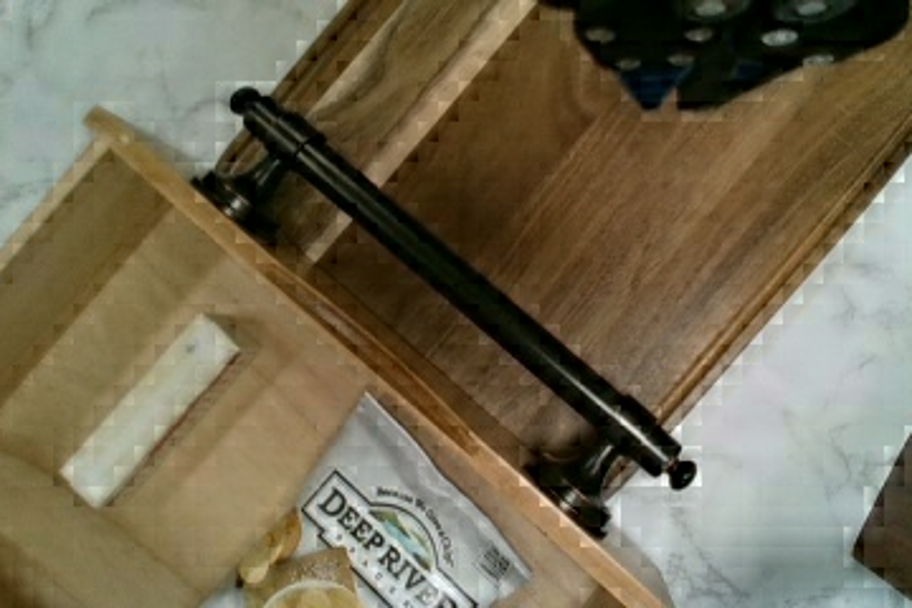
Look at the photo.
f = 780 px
**Could you estimate how far the chip bag is from the camera? A rough figure will do.**
41 centimetres

**Would you mind estimating how wide the butter is? A rough figure will do.**
3 centimetres

**Any idea how far the chip bag at [404, 533] is from the butter at [148, 409]? A rough figure will do.**
15 centimetres

